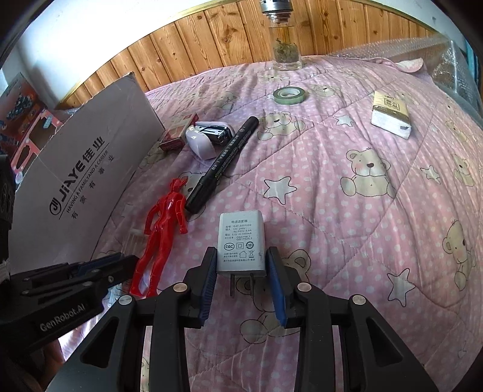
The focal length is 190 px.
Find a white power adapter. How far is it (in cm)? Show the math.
Pixel: (240, 247)
Opposite edges: (217, 254), (264, 253)
Apparent span = sqrt((264 - 217)**2 + (254 - 253)**2) = 47 px
Physical span ~ 2.9 cm
Distance from the camera = focal length * physical span / apparent span = 190 * 2.9 / 47 = 11.7 cm
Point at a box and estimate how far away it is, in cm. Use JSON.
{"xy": [173, 139], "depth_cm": 21.7}
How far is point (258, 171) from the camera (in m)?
0.171
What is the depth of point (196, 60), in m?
0.429
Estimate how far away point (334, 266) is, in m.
0.108
